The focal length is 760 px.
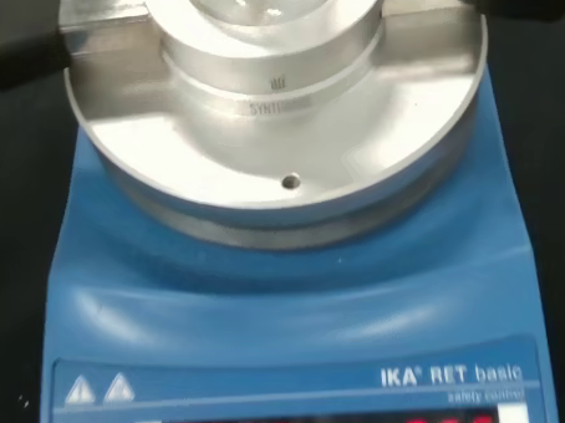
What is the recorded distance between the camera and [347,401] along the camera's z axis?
0.773 ft

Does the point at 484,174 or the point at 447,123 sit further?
the point at 484,174

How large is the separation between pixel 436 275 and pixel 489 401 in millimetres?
42

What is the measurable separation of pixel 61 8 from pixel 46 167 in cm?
12.8

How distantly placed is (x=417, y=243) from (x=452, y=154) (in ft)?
0.106

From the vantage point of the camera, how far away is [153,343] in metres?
0.245

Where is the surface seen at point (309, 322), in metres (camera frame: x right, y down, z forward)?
(0.009, 0.036, 0.243)

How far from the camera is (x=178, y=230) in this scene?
0.257 metres

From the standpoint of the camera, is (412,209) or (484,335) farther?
(412,209)

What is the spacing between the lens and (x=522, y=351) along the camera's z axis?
0.774 feet

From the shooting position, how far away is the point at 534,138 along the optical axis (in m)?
0.343

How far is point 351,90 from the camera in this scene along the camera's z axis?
247 mm

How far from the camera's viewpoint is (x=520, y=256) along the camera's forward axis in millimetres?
247

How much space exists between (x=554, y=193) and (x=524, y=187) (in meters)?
0.012

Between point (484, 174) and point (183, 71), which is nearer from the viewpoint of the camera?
point (183, 71)

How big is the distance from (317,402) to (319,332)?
0.070 feet

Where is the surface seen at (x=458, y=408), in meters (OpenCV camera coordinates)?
(0.053, 0.060, 0.233)

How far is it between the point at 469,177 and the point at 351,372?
0.266 feet

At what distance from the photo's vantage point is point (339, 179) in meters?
0.233

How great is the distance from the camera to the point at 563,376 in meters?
0.285

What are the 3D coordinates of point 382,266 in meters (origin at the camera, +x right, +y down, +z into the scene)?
(0.033, 0.018, 0.250)
